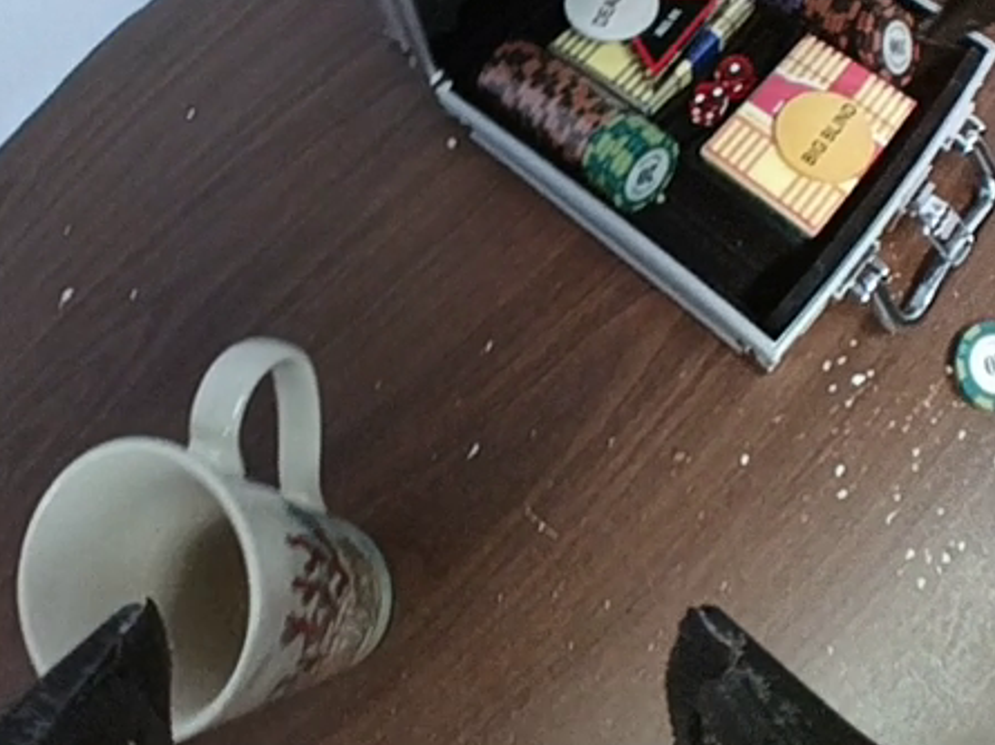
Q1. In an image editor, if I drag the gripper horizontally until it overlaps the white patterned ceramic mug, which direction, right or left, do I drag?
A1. left

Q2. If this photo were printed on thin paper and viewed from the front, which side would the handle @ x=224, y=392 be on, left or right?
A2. left

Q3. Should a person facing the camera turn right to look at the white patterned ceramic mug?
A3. yes

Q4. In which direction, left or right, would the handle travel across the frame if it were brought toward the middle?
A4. right

